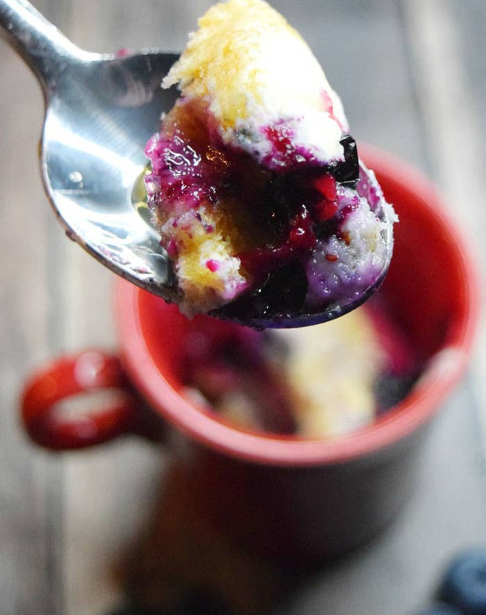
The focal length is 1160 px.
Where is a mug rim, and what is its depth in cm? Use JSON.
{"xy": [314, 448], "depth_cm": 25.8}
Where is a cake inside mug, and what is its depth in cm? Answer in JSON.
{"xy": [299, 374], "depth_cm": 30.2}
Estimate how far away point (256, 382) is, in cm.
30.2
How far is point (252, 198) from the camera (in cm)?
21.9
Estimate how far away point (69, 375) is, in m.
0.286
